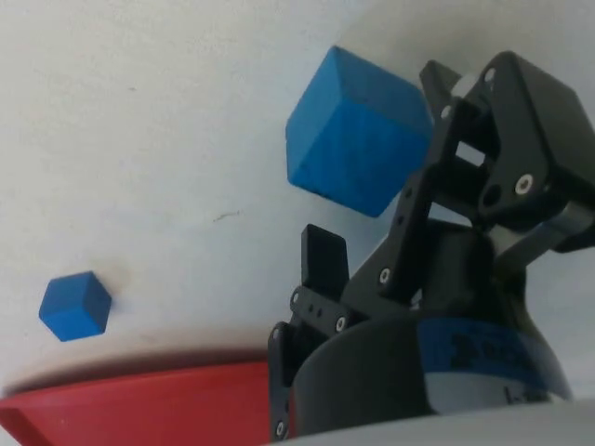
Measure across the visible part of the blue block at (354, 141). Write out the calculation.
Physical size ≈ 6.4 cm
Edges: (326, 197), (389, 74)
Size in pixels = sqrt((389 - 326)^2 + (197 - 74)^2) = 138 px
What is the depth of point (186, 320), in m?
0.389
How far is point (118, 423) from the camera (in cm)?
47.7
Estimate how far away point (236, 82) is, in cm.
26.8
